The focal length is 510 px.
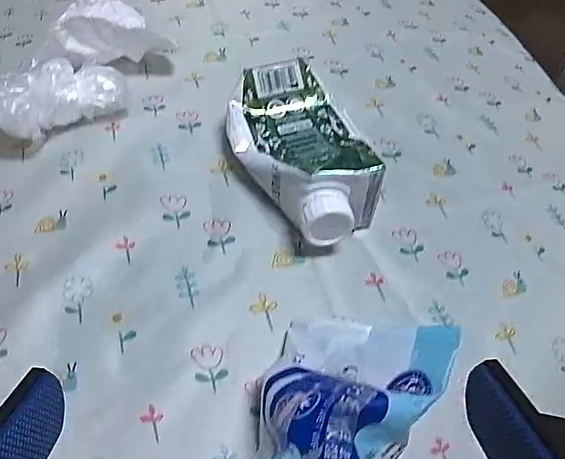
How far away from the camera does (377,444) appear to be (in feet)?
0.595

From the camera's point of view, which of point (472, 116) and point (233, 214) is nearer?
point (233, 214)

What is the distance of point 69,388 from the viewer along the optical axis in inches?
8.41

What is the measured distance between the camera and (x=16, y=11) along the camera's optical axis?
1.359 ft

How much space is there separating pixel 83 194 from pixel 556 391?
0.293 meters

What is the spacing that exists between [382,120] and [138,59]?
0.610 feet

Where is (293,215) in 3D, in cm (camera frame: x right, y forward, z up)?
(0.6, 27.3, 0.7)

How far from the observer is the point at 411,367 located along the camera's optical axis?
20.0cm

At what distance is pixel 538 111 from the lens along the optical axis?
1.324ft

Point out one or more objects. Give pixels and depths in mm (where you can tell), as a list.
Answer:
- white tissue (106, 31): 320 mm
- clear plastic wad (49, 97)
- flattened green carton (301, 134): 307 mm
- crumpled blue-and-white wrapper (325, 452): 171 mm

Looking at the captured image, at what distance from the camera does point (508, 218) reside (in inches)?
12.40

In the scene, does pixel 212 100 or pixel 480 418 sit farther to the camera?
pixel 212 100

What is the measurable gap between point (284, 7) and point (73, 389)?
1.253ft

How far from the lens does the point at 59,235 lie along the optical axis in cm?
26.4

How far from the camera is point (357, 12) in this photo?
46.1 cm

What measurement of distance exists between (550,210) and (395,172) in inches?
4.68

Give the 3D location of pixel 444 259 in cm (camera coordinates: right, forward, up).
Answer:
(9.5, 28.7, -1.8)
